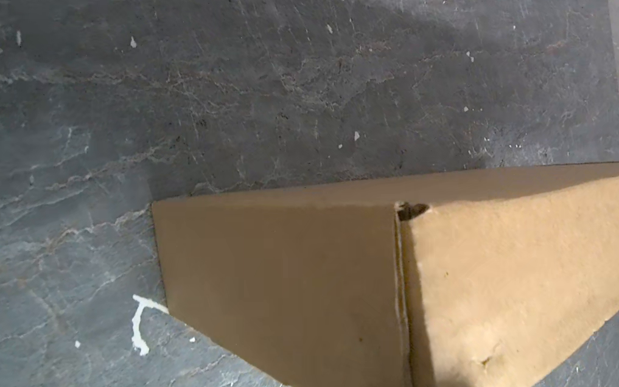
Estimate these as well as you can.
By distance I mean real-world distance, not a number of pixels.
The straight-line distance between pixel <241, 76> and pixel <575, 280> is 0.198 meters.
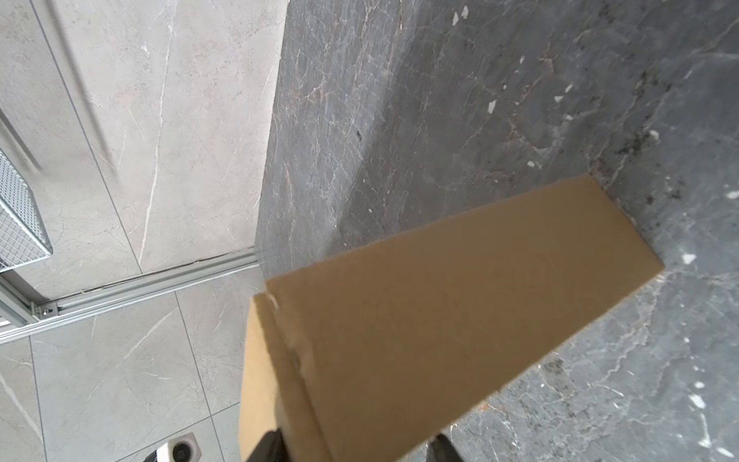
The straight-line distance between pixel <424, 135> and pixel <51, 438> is 0.773 meters.
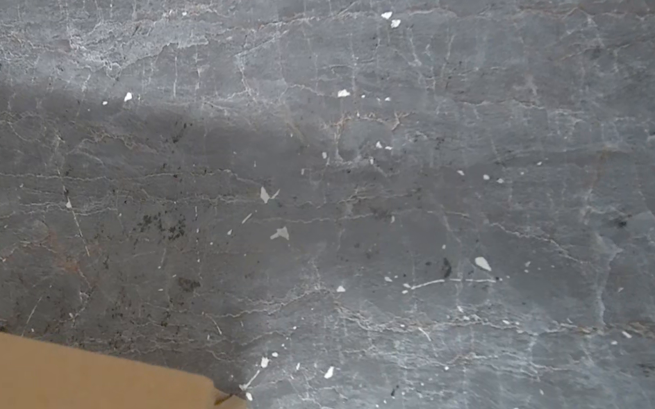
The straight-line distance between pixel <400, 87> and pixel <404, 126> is 0.023 meters.
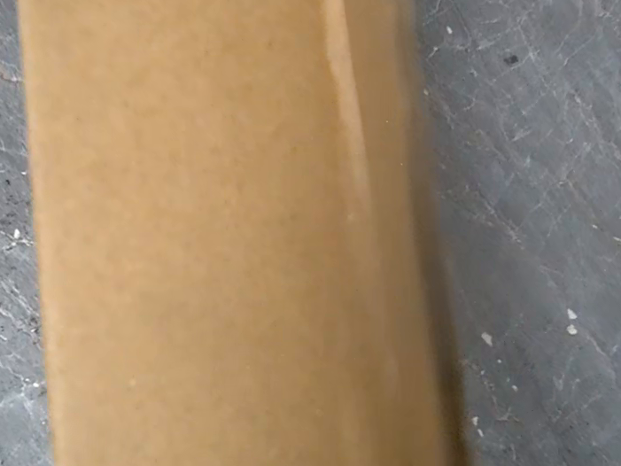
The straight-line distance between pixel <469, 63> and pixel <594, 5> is 0.100 meters.
